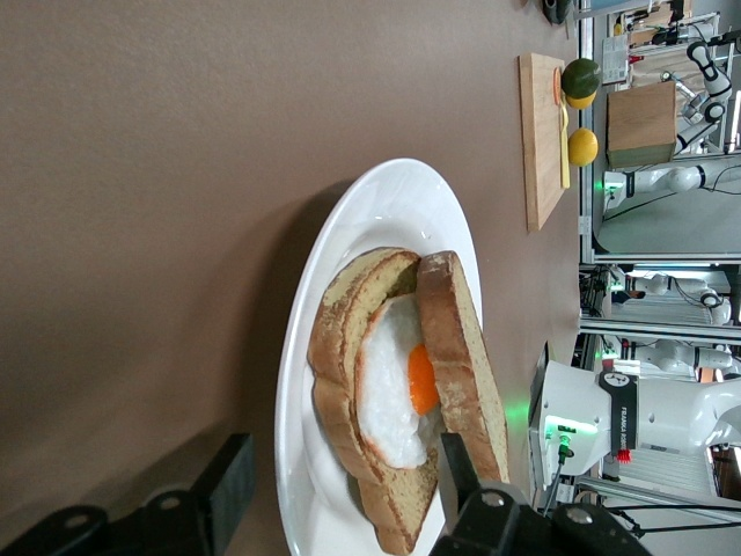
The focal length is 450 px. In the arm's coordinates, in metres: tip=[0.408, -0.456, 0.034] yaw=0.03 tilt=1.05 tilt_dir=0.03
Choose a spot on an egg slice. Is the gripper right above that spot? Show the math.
Egg slice: at (397, 400)
Going straight down, the gripper lands at: (260, 430)
Gap right in the picture ≈ 0.057 m
Gap up in the picture ≈ 0.001 m
Picture right, in the arm's axes = (cos(yaw), sin(yaw)) = (cos(0.03), sin(0.03)) = (1.000, 0.030)
Picture up, in the arm's axes = (-sin(yaw), cos(yaw)) = (-0.030, 1.000)
Move = gap right · picture right + gap up · picture up = 0.057 · (1.000, 0.030) + 0.001 · (-0.030, 1.000) = (0.057, 0.003) m
Goal = tip + move = (0.408, -0.456) + (0.057, 0.003) = (0.465, -0.453) m
Length of the move = √(0.057² + 0.003²) = 0.057 m
Lined up (within 0.02 m)? 0.057 ≥ 0.02, so no
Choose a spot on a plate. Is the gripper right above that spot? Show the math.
Plate: at (402, 205)
Going straight down, the gripper lands at: (260, 430)
Gap right in the picture ≈ 0.091 m
Gap up in the picture ≈ 0.096 m
Picture right, in the arm's axes = (cos(yaw), sin(yaw)) = (cos(0.03), sin(0.03)) = (1.000, 0.030)
Picture up, in the arm's axes = (-sin(yaw), cos(yaw)) = (-0.030, 1.000)
Move = gap right · picture right + gap up · picture up = 0.091 · (1.000, 0.030) + 0.096 · (-0.030, 1.000) = (0.088, 0.099) m
Goal = tip + move = (0.408, -0.456) + (0.088, 0.099) = (0.496, -0.357) m
Length of the move = √(0.088² + 0.099²) = 0.132 m
Lined up (within 0.02 m)? 0.132 ≥ 0.02, so no
